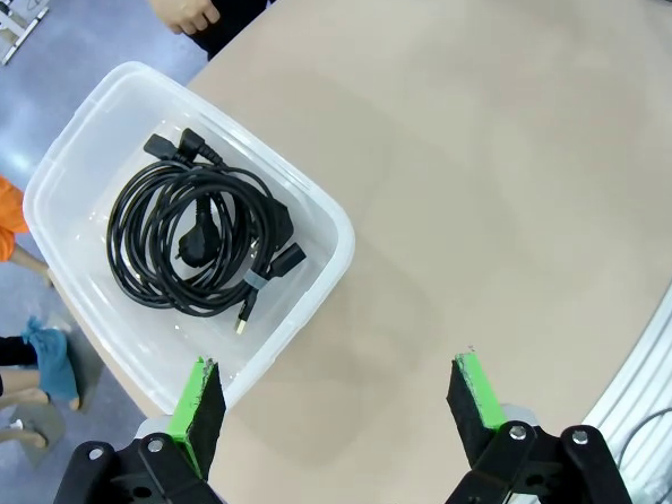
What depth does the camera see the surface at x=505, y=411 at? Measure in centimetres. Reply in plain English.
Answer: The camera sees the surface at x=505, y=411 at a depth of 10.2 centimetres.
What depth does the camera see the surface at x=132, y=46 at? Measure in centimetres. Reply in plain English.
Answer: The camera sees the surface at x=132, y=46 at a depth of 169.0 centimetres.
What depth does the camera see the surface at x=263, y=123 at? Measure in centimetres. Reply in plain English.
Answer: The camera sees the surface at x=263, y=123 at a depth of 44.8 centimetres.
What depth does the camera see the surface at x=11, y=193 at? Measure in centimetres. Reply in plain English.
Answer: The camera sees the surface at x=11, y=193 at a depth of 112.1 centimetres.
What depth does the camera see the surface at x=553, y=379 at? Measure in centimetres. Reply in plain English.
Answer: The camera sees the surface at x=553, y=379 at a depth of 34.5 centimetres.
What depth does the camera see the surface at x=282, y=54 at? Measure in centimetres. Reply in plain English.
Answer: The camera sees the surface at x=282, y=54 at a depth of 46.4 centimetres.
